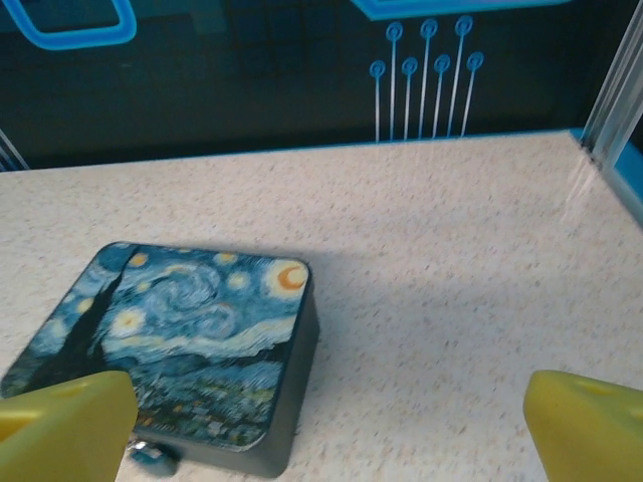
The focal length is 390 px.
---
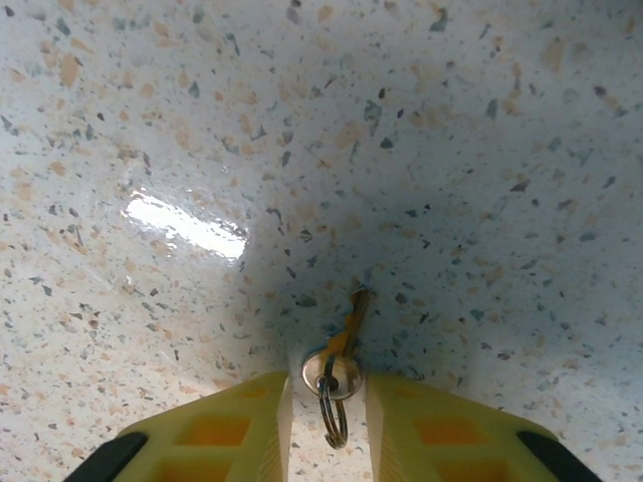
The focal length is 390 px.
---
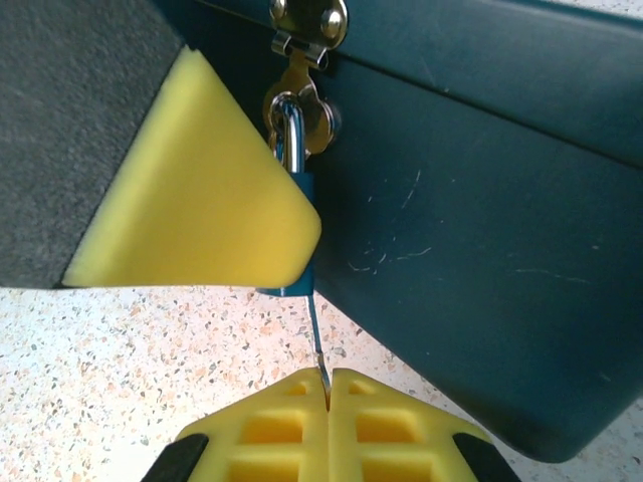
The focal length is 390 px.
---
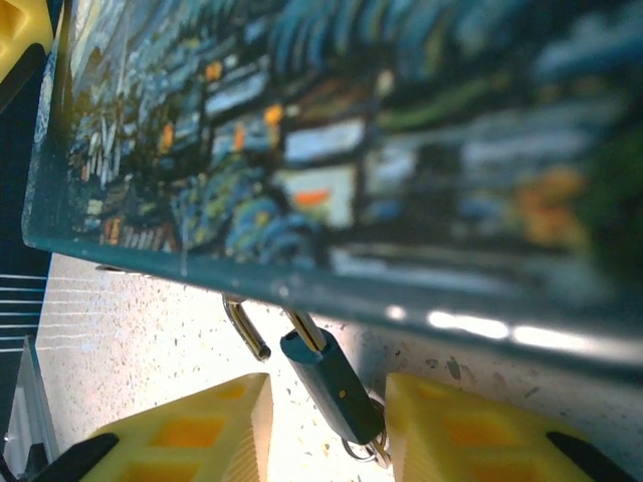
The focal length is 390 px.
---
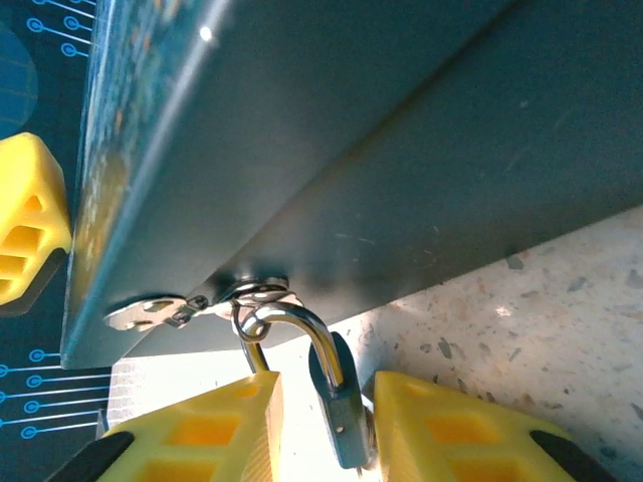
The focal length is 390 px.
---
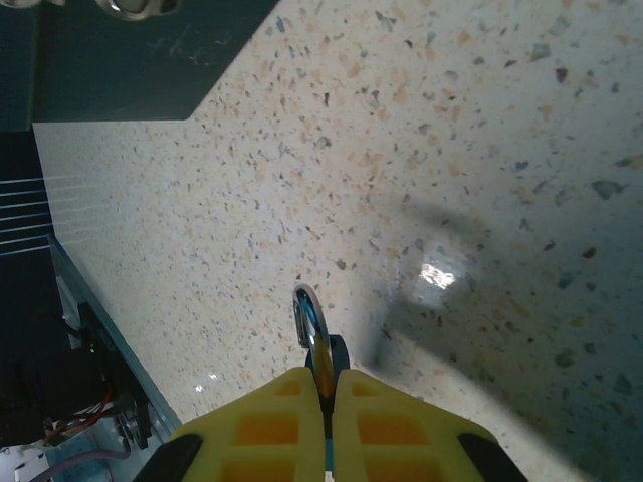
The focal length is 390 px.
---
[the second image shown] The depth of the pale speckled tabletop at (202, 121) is 2.9 inches.
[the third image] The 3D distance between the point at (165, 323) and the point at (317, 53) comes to 6.3 inches.
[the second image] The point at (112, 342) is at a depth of 3.8 inches.
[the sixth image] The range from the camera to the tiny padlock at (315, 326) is 3.6 inches.
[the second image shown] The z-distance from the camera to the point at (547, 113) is 2.7 inches.
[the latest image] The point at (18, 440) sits 13.5 inches from the camera.
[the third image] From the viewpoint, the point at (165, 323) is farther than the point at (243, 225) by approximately 5.1 inches.
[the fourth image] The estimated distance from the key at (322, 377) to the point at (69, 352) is 14.8 inches.
